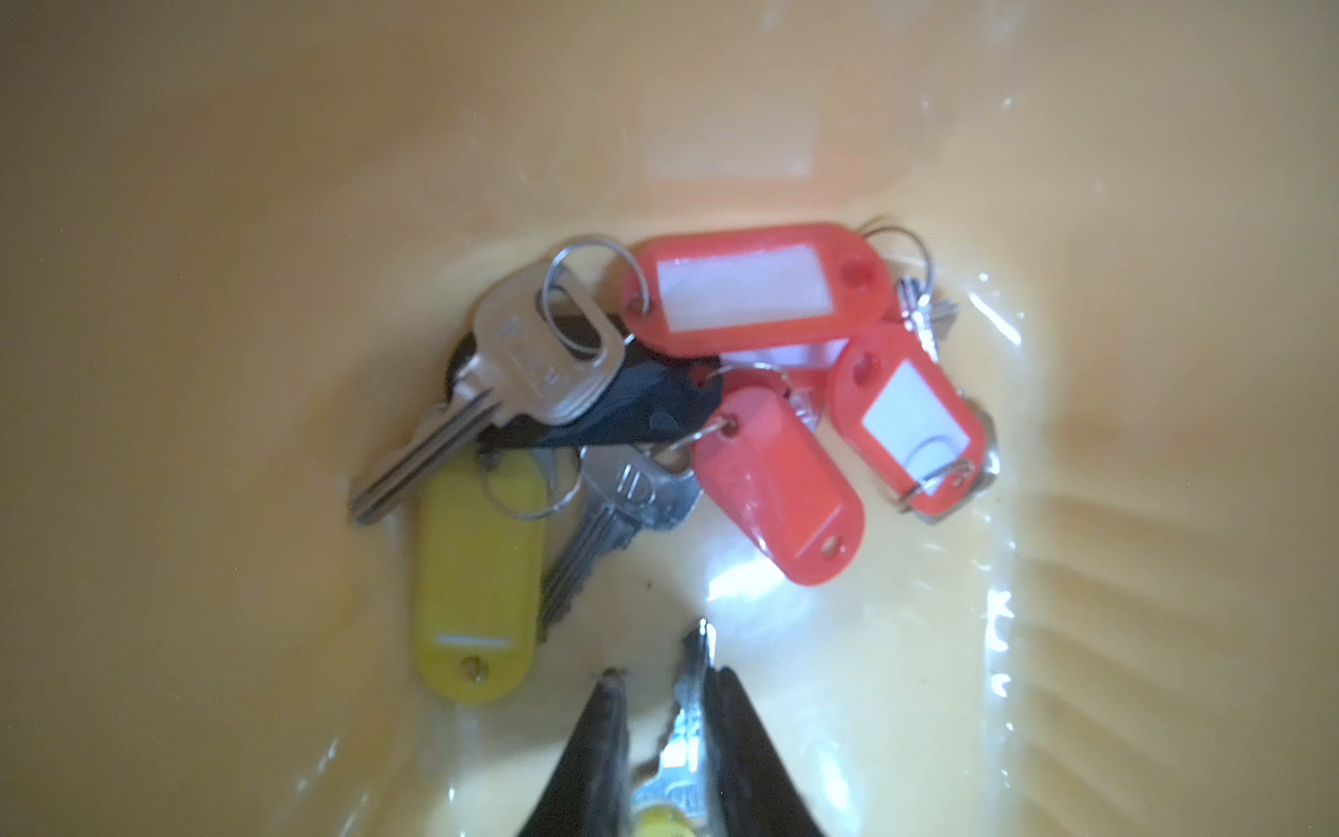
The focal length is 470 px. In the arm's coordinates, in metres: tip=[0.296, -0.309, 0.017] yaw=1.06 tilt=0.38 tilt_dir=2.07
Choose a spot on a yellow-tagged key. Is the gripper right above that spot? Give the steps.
Yellow-tagged key: at (481, 550)
Where the gripper would land: (659, 666)
Offset right in the image: about -0.034 m
Offset up in the image: about 0.029 m
Image right, in the arm's axes = (cos(yaw), sin(yaw)) = (cos(1.06), sin(1.06)) = (0.489, 0.872)
Image up, in the arm's axes = (-sin(yaw), cos(yaw)) = (-0.872, 0.489)
Move = offset right * image right + offset up * image up = -0.034 * (0.489, 0.872) + 0.029 * (-0.872, 0.489) = (-0.042, -0.015) m
Goal = tip + move = (0.296, -0.309) + (-0.042, -0.015) = (0.254, -0.324) m
Length of the move = sqrt((-0.042)^2 + (-0.015)^2) = 0.045 m
Lined up (within 0.02 m)? 0.045 >= 0.02, so no
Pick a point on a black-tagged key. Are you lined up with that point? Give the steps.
Black-tagged key: at (657, 402)
Where the gripper would land: (659, 666)
Offset right in the image: about -0.001 m
Offset up in the image: about 0.055 m
Image right, in the arm's axes = (cos(yaw), sin(yaw)) = (cos(1.06), sin(1.06)) = (0.489, 0.872)
Image up, in the arm's axes = (-sin(yaw), cos(yaw)) = (-0.872, 0.489)
Move = offset right * image right + offset up * image up = -0.001 * (0.489, 0.872) + 0.055 * (-0.872, 0.489) = (-0.048, 0.026) m
Goal = tip + move = (0.296, -0.309) + (-0.048, 0.026) = (0.248, -0.283) m
Length of the move = sqrt((-0.048)^2 + 0.026^2) = 0.055 m
Lined up (within 0.02 m)? 0.055 >= 0.02, so no
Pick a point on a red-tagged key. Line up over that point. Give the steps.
Red-tagged key: at (769, 475)
Where the gripper would land: (659, 666)
Offset right in the image: about 0.019 m
Offset up in the image: about 0.042 m
Image right, in the arm's axes = (cos(yaw), sin(yaw)) = (cos(1.06), sin(1.06)) = (0.489, 0.872)
Image up, in the arm's axes = (-sin(yaw), cos(yaw)) = (-0.872, 0.489)
Move = offset right * image right + offset up * image up = 0.019 * (0.489, 0.872) + 0.042 * (-0.872, 0.489) = (-0.027, 0.037) m
Goal = tip + move = (0.296, -0.309) + (-0.027, 0.037) = (0.269, -0.272) m
Length of the move = sqrt((-0.027)^2 + 0.037^2) = 0.046 m
Lined up already (within 0.02 m)? 0.046 >= 0.02, so no
